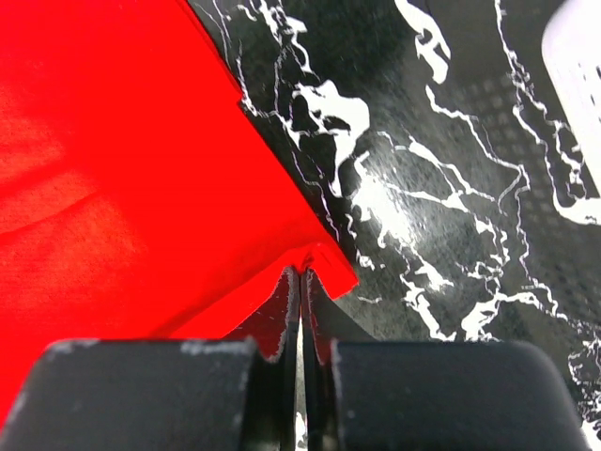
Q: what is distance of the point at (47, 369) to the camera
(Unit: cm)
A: 3.3 cm
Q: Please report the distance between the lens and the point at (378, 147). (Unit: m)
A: 0.186 m
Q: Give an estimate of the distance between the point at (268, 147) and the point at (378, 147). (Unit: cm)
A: 5.6 cm
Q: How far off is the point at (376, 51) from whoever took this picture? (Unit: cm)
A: 17.3 cm
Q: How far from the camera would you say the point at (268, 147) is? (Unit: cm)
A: 18.8 cm
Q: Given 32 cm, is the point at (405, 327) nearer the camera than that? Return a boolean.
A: true
